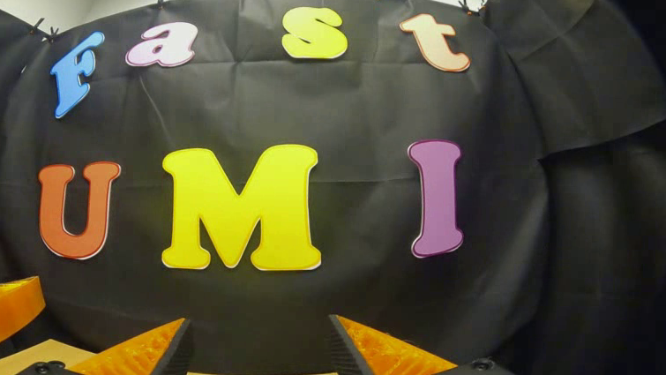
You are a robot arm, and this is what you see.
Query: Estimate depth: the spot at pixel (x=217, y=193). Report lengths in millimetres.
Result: 613 millimetres
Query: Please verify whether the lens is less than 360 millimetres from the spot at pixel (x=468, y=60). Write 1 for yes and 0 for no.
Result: 0
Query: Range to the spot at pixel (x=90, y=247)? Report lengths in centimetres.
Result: 51.8 centimetres
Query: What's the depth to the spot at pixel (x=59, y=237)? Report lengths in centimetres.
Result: 49.9 centimetres
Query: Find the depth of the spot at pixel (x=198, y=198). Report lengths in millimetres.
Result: 603 millimetres
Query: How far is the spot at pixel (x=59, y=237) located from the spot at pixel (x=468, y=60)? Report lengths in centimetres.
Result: 147.1 centimetres
